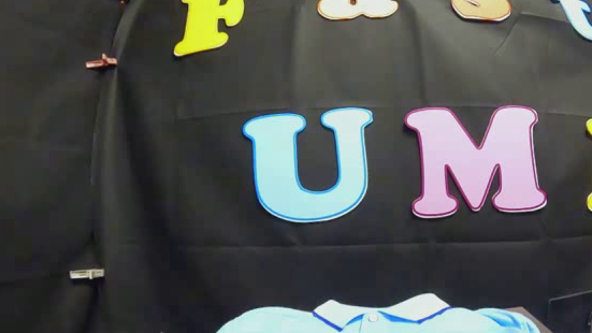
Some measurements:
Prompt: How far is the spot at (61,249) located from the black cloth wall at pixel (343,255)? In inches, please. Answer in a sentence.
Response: A straight line from the spot at (61,249) to the black cloth wall at pixel (343,255) would be 32.0 in long.

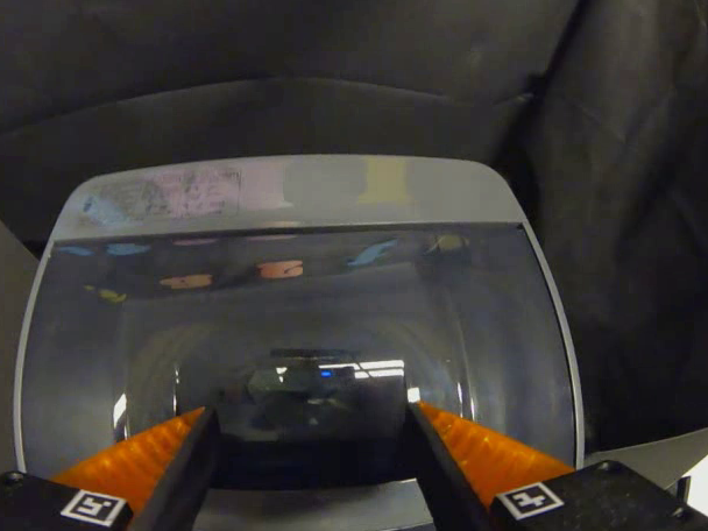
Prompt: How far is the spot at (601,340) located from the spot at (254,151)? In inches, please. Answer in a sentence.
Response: A straight line from the spot at (601,340) to the spot at (254,151) would be 33.6 in long.

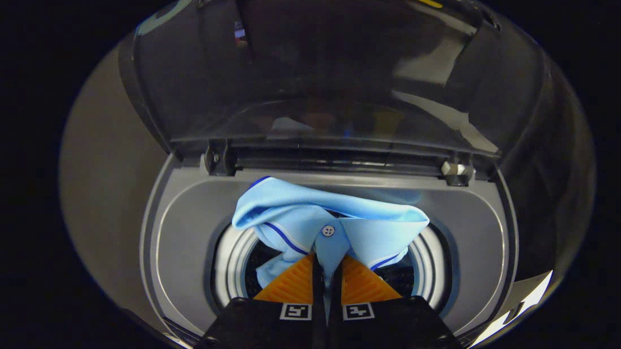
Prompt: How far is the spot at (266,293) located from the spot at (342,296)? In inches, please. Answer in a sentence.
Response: A straight line from the spot at (266,293) to the spot at (342,296) would be 1.7 in long.

